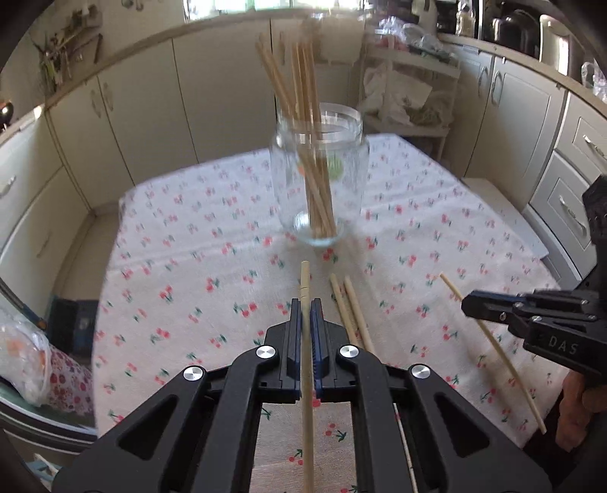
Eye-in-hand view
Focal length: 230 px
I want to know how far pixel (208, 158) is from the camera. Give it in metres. approx. 0.941 m
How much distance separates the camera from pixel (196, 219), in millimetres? approx. 261 mm
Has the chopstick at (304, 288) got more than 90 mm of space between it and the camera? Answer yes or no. yes
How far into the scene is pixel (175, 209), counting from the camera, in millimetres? approx. 275 mm
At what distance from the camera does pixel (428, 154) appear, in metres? approx. 0.895 m
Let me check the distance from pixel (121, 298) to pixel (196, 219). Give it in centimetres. approx. 13.1 cm
